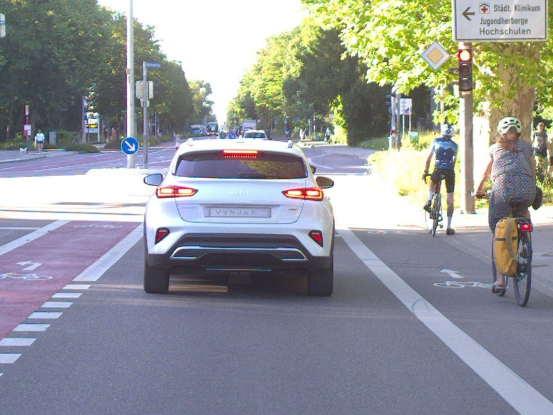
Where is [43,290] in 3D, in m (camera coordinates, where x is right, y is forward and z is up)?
(-2.25, 17.87, -0.80)

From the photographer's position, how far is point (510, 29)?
34933 mm

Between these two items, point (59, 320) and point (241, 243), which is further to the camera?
point (241, 243)

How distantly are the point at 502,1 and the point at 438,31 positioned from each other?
205 cm

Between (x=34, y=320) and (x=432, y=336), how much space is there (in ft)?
10.6

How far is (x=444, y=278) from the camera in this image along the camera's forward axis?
67.0 ft

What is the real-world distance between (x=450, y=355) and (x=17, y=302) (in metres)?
4.97

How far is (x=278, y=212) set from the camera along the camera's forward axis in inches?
668

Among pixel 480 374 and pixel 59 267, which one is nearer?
pixel 480 374

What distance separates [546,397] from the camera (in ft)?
36.1

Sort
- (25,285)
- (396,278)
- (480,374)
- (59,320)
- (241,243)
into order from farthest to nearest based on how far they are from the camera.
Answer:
1. (396,278)
2. (25,285)
3. (241,243)
4. (59,320)
5. (480,374)

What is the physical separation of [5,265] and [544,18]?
55.5 feet

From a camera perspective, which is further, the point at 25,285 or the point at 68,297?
the point at 25,285

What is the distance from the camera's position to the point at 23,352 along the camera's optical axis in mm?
12831

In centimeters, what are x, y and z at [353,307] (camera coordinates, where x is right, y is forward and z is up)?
(69, 1681, -90)

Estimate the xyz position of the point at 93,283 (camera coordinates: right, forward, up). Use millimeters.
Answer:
(-1839, 18587, -758)

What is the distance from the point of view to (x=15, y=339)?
535 inches

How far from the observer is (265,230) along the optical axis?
16.9 meters

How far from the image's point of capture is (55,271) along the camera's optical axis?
20000 mm

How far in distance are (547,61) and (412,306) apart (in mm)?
22213

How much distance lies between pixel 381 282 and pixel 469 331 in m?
5.03

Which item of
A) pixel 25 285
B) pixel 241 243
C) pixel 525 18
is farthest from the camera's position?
pixel 525 18

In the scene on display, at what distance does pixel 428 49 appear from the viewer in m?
40.0
